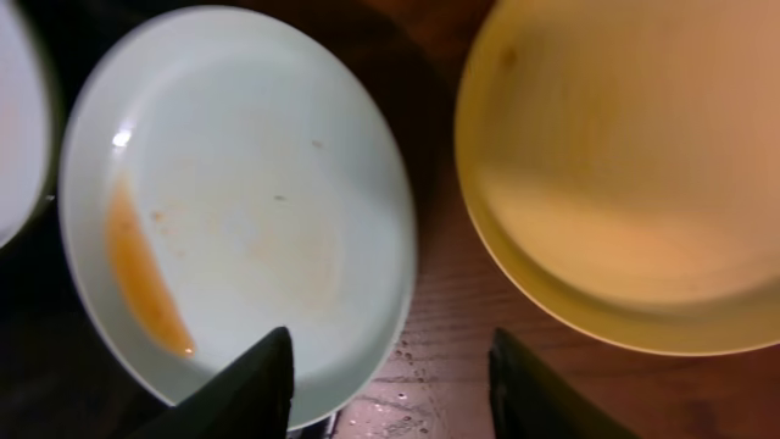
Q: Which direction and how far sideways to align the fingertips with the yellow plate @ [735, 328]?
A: 6 inches right
